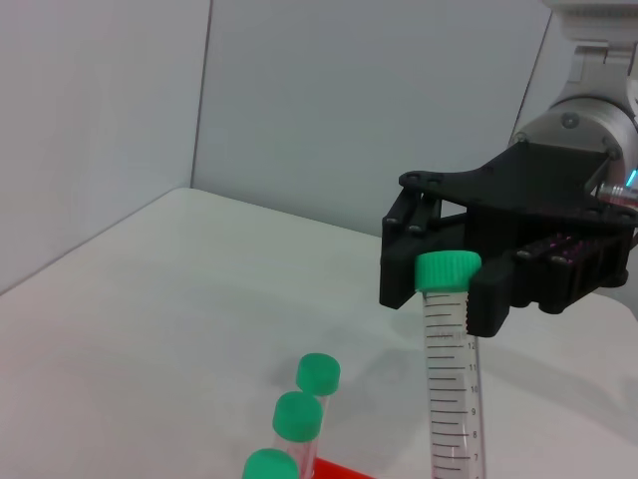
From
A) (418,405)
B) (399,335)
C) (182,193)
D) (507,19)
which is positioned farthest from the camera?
(182,193)

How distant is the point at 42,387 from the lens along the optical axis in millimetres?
404

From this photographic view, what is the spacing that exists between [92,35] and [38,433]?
1.052ft

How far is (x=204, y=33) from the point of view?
28.56 inches

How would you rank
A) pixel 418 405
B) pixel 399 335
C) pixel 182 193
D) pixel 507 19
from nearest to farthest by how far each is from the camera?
pixel 418 405 → pixel 399 335 → pixel 507 19 → pixel 182 193

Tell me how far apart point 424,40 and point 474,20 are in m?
0.056

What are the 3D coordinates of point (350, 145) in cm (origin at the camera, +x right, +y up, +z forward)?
(4.7, 12.0, 74.8)

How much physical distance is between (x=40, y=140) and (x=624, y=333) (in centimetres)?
60.2

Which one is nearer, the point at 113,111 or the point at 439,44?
the point at 113,111

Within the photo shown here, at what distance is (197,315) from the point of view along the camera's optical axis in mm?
522

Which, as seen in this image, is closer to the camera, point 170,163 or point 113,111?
point 113,111

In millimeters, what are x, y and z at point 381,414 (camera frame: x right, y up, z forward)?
(51, -127, 450)

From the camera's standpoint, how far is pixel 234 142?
776mm

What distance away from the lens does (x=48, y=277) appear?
0.526 metres

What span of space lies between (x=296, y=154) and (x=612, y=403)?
44.4cm

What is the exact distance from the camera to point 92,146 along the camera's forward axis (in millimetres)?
556

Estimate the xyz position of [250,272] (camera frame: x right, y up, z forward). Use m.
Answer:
(-0.062, -0.031, 0.613)

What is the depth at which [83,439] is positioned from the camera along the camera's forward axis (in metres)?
0.371

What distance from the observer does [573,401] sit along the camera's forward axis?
0.515m

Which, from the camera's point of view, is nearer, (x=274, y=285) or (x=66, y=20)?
(x=66, y=20)

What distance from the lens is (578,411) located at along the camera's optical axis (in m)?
0.504

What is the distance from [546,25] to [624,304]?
1.146ft

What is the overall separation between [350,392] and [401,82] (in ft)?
1.295
